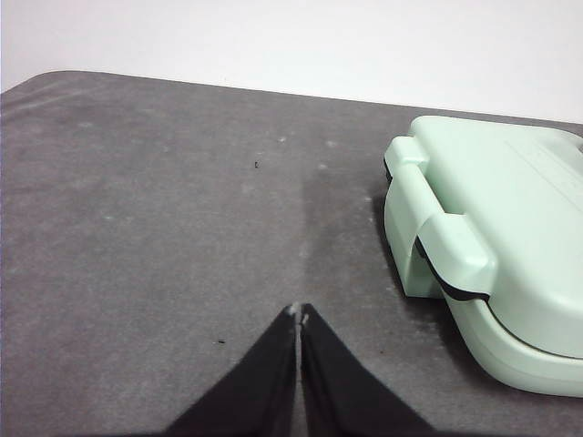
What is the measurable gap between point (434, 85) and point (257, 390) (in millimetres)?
714

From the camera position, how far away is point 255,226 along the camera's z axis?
0.362 metres

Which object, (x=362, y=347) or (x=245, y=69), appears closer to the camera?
(x=362, y=347)

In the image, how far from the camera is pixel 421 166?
32.5 centimetres

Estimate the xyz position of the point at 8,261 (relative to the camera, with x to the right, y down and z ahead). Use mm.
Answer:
(-204, 30, 292)

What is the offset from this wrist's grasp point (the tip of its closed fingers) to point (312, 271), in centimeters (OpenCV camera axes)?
(1.0, 1.1, 19.6)

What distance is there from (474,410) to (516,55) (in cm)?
63.1

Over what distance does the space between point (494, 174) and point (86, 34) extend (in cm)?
63.5

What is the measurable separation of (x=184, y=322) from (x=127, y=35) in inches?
21.77

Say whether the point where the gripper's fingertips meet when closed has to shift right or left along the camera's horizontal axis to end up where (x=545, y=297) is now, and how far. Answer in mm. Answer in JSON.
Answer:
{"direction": "right", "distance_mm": 115}

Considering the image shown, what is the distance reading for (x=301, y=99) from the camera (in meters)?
0.675

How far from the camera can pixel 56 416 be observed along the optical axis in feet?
0.675

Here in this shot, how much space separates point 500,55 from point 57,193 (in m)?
0.667

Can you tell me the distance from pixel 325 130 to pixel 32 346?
1.409ft

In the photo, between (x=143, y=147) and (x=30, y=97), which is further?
(x=30, y=97)

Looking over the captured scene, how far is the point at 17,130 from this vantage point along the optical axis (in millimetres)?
468

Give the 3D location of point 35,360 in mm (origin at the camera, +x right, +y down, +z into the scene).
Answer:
(-146, 79, 230)

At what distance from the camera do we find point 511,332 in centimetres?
21.0

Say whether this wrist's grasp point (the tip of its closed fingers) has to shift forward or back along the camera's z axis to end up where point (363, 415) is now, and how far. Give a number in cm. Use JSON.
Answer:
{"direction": "back", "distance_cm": 5.4}

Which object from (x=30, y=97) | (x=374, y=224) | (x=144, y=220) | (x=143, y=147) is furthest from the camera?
(x=30, y=97)

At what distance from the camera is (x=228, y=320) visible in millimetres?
269

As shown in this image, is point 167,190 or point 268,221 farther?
point 167,190

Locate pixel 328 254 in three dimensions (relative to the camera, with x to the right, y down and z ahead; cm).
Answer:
(2.5, 2.9, 33.9)

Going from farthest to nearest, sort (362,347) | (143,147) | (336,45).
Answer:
(336,45) > (143,147) > (362,347)

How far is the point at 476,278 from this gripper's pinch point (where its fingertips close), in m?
0.137

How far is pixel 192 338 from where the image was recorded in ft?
0.835

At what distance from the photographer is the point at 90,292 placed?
27.6 cm
